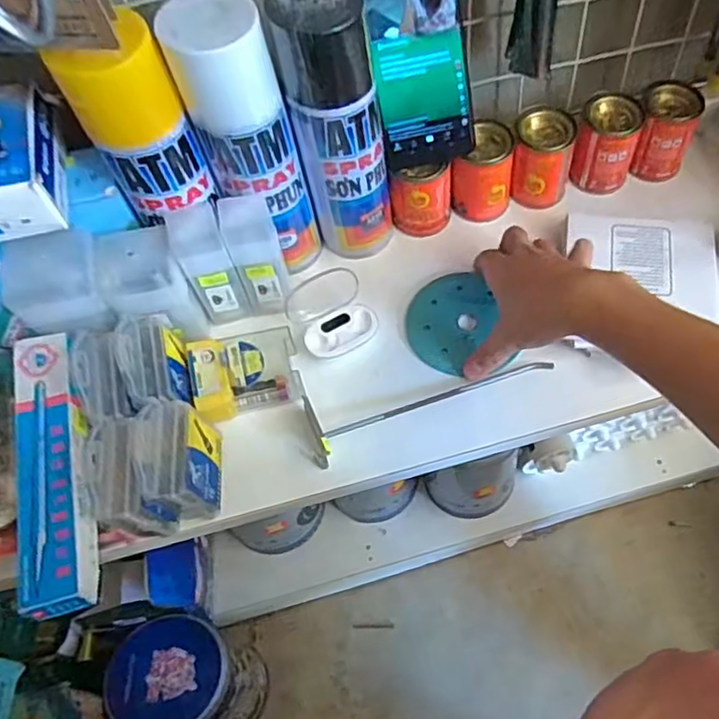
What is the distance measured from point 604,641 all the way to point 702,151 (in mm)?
557

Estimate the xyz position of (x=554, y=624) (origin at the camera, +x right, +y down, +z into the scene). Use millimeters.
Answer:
(245, 334, 703)

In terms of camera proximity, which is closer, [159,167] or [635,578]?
[159,167]

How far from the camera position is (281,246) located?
532mm

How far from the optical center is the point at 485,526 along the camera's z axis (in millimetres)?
764

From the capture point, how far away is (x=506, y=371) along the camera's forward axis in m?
0.499

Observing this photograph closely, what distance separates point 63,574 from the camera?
394 mm

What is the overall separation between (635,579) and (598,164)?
1.628 feet

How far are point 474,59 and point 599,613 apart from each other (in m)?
0.624

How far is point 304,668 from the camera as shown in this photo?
0.727 m

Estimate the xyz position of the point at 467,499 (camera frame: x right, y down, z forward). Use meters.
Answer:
(0.130, 0.167, 0.692)

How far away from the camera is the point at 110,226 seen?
514 millimetres

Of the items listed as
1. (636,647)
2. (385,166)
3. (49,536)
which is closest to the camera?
(49,536)

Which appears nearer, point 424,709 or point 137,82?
point 137,82

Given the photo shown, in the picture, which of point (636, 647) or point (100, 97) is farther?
point (636, 647)

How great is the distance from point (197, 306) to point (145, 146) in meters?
0.121

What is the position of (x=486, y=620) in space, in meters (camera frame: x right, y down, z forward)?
(0.160, 0.330, 0.718)

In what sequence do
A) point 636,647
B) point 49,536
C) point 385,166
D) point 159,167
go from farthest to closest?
point 636,647, point 385,166, point 159,167, point 49,536

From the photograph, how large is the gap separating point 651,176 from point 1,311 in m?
0.557

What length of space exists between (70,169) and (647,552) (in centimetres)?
72.4

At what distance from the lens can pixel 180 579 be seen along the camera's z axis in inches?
24.16

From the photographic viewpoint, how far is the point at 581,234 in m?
0.538

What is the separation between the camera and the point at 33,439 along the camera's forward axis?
45.3 cm
